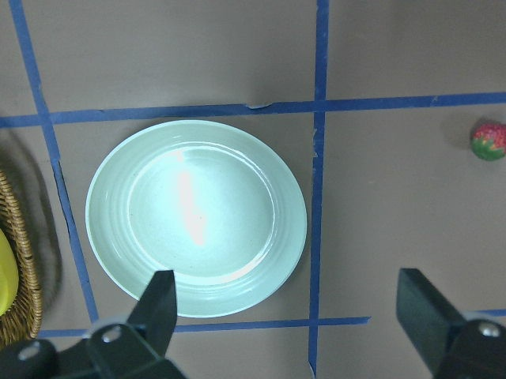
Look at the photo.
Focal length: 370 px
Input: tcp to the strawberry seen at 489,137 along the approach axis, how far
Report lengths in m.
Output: 0.167 m forward.
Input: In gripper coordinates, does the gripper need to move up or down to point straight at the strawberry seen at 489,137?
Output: It's up in the gripper's frame.
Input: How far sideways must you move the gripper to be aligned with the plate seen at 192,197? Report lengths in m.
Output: It comes to 0.077 m to the left.
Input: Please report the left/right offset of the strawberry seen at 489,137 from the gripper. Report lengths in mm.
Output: Looks like 177 mm to the right.
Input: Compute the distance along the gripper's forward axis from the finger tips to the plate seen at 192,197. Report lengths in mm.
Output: Around 183 mm forward.
